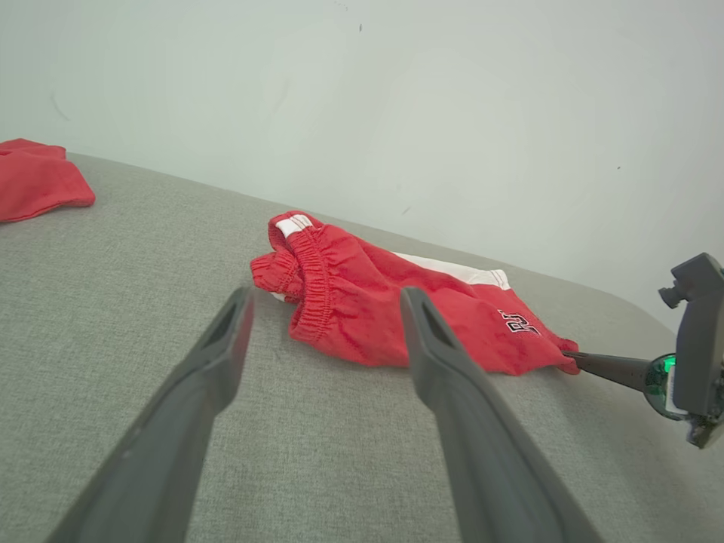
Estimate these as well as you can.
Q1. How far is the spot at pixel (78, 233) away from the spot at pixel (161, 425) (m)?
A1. 0.287 meters

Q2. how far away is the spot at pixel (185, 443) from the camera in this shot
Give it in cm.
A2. 5.9 centimeters

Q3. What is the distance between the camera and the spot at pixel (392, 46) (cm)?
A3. 55.0 centimeters

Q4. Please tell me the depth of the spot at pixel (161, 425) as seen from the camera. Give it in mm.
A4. 58 millimeters

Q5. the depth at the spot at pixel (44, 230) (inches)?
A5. 10.0 inches

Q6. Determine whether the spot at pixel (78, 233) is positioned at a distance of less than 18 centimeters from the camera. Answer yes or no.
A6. No

